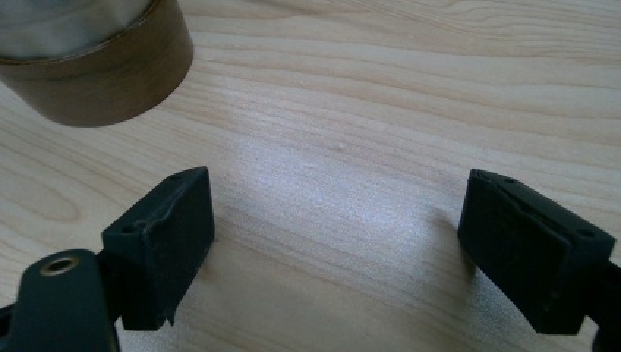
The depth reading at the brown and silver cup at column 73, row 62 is 97 mm.
